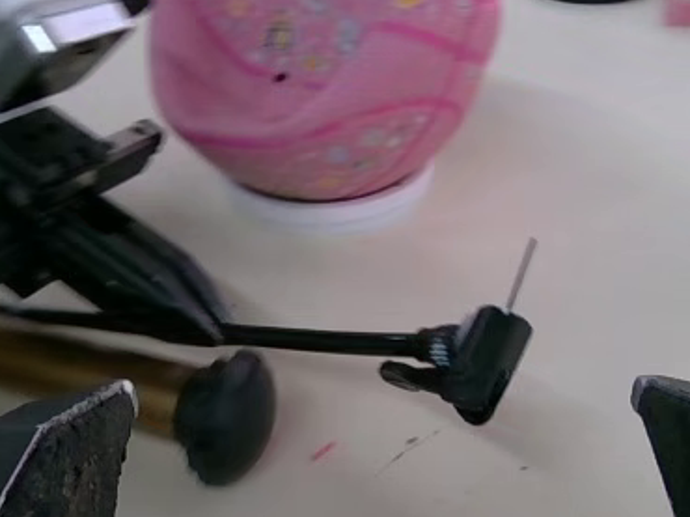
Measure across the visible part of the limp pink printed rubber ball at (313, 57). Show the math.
Physical span ≈ 16.0 cm
Opposite edges: (151, 57), (489, 57)
Span in pixels = 489 − 151 = 338 px
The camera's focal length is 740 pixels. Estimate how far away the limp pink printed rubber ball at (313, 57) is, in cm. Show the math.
Distance = focal length × physical span / span in pixels = 740 × 16.0 / 338 = 35.0 cm
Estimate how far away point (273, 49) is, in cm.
35.9
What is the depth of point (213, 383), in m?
0.24
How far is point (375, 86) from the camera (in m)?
0.30
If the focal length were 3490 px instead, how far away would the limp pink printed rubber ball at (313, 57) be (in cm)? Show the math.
Distance = focal length × physical span / span in pixels = 3490 × 16.0 / 338 = 165.2 cm
